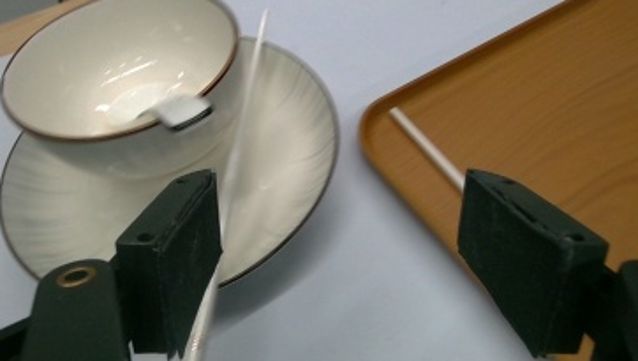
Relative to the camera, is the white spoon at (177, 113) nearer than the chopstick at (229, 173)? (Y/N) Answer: Y.
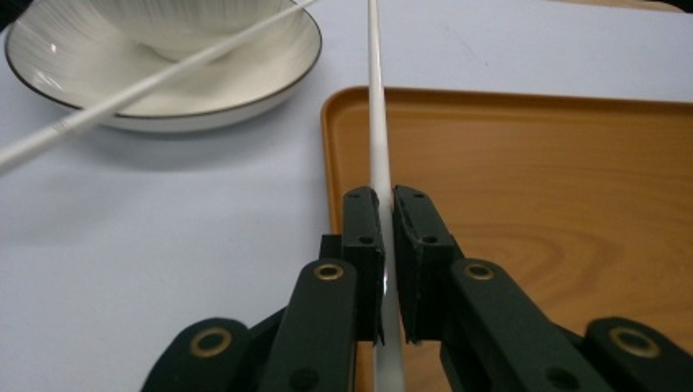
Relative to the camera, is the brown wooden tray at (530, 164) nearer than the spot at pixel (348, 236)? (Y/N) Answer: N.
